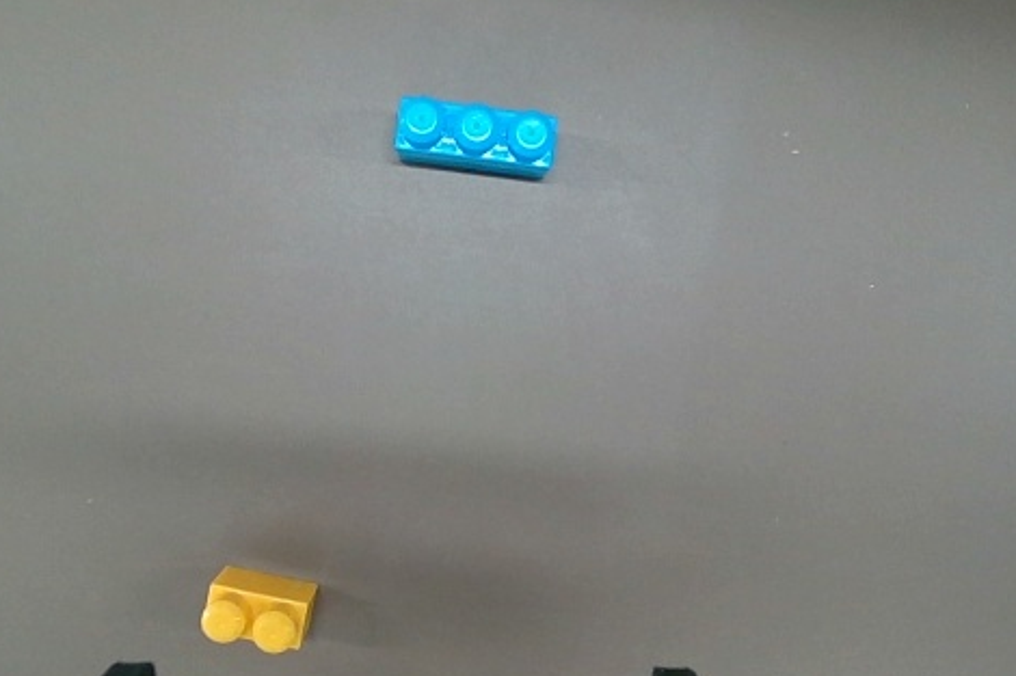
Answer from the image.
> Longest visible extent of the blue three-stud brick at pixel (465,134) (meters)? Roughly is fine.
Approximately 0.09 meters.
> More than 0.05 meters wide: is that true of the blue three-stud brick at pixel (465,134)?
No.
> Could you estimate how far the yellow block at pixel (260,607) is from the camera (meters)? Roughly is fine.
Approximately 0.52 meters.
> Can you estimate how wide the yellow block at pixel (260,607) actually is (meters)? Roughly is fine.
Approximately 0.06 meters.
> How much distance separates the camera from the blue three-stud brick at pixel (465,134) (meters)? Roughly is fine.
Approximately 0.49 meters.
